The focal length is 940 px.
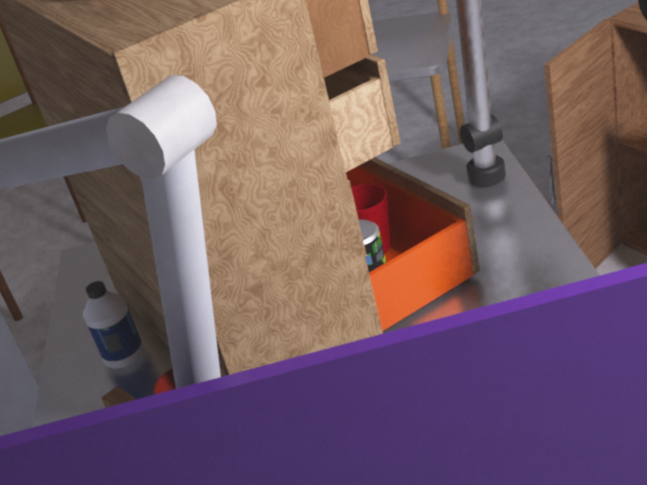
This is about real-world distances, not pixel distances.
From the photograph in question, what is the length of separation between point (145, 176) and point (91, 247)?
1.067 m

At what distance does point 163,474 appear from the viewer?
993 mm

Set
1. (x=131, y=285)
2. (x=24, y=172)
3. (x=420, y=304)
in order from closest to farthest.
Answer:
(x=24, y=172)
(x=420, y=304)
(x=131, y=285)

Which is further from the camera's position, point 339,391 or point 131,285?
point 131,285

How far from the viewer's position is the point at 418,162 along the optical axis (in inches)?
73.82

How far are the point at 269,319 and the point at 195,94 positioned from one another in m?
0.504

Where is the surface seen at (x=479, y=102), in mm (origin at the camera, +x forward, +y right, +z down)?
(1654, 275, -246)

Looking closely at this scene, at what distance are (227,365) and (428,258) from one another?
1.194 ft

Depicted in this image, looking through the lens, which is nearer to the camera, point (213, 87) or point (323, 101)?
point (213, 87)

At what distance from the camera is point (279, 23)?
112.8 centimetres

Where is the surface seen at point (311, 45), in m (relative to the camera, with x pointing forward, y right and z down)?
(1.165, -0.015, -0.244)

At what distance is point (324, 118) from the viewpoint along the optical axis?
1216 mm

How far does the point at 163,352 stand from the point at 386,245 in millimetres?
416

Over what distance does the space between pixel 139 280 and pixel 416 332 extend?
66.5 centimetres

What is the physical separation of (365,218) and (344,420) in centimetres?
60.5

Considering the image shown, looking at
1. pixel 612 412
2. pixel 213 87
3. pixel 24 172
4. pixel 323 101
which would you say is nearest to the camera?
pixel 24 172

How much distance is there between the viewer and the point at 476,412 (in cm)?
101.4

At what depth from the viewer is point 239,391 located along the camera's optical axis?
0.950m

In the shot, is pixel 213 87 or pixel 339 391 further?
pixel 213 87

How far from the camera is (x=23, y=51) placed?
1422mm

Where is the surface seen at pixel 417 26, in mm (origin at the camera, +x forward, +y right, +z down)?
(2882, 288, -662)

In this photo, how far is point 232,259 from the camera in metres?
1.218

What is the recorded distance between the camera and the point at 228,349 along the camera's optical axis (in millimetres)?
1269
